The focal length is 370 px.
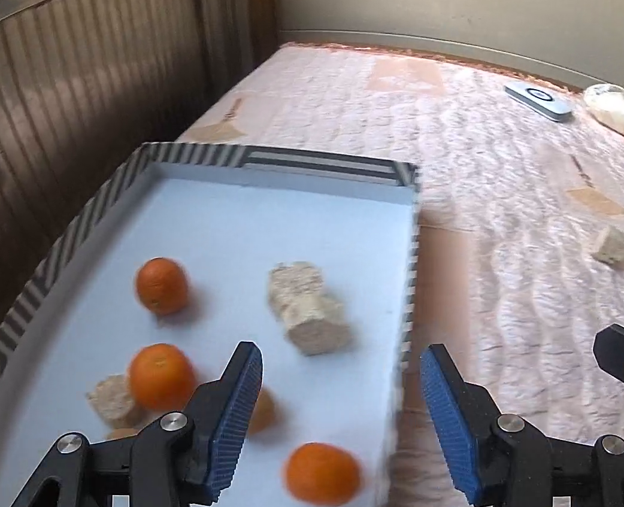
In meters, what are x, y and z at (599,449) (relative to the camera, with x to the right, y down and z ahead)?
(0.064, 0.044, 0.055)

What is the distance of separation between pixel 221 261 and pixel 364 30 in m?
0.68

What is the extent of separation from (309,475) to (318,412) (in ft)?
0.15

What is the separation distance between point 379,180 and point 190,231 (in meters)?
0.14

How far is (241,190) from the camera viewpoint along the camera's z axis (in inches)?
11.09

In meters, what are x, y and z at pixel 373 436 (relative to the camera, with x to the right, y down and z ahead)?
(0.028, 0.085, 0.155)

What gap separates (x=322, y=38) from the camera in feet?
2.33

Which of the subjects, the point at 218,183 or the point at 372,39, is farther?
the point at 372,39

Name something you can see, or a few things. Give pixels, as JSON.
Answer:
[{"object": "ribbed wooden panel", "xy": [15, 114]}]

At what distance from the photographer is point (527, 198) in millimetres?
271

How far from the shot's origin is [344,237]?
24.3 centimetres

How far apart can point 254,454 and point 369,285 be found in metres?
0.12

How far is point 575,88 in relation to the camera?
0.49 meters

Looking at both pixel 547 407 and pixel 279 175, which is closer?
pixel 547 407

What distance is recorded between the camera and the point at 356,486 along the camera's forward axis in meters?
0.12

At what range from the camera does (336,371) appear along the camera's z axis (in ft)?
0.59

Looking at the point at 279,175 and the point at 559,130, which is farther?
the point at 559,130

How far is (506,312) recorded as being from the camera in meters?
0.20
